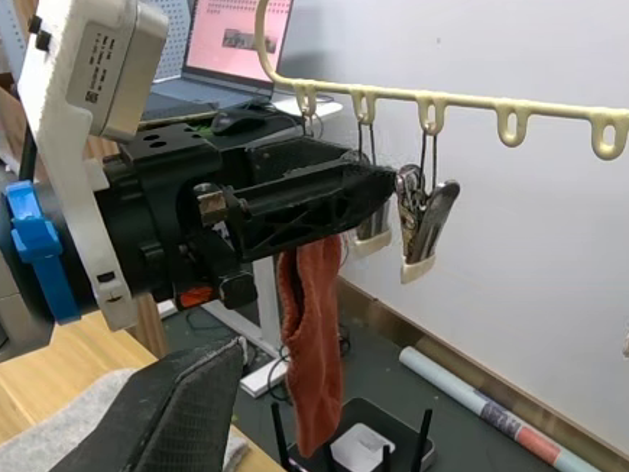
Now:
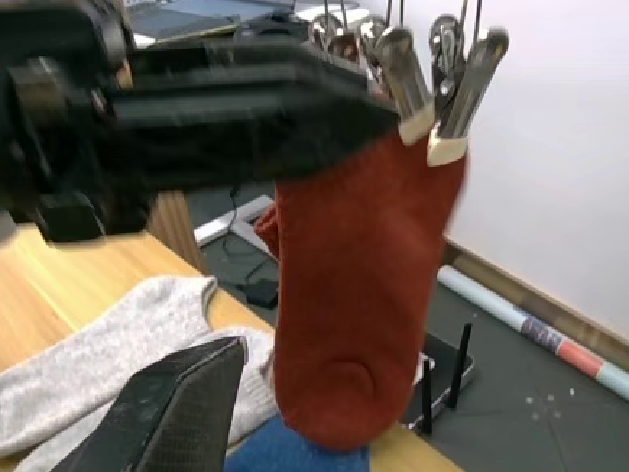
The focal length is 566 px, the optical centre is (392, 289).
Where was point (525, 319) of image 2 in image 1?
[485, 403]
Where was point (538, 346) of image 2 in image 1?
[497, 431]
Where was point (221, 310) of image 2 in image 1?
hidden
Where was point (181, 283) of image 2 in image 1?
hidden
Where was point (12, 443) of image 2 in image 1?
out of view
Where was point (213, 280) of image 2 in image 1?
hidden
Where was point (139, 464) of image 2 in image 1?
on the gripper
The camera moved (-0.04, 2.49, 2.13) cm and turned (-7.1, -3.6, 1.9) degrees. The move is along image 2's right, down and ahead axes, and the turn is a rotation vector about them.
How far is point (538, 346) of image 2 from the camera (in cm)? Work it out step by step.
Match in image 1: (497, 431)
Lens distortion: small
Corrected for the turn = (497, 431) rotated by (7.1, 3.6, -1.9) degrees = (535, 356)
Parallax in y = 356 - 346 = 10 px
Pixels from centre = 356 - 289 = 67 px
Depth = (focal length * move down - pixels from centre * move ahead) / parallax = (566 * 2.49 - 67 * 2.13) / 10 = (1409.34 - 142.71) / 10 = 1266.63 / 10 = 126.7 cm
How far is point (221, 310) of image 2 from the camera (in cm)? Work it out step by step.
Match in image 1: hidden, so can't triangulate
Depth by eye ~ 43.3 cm
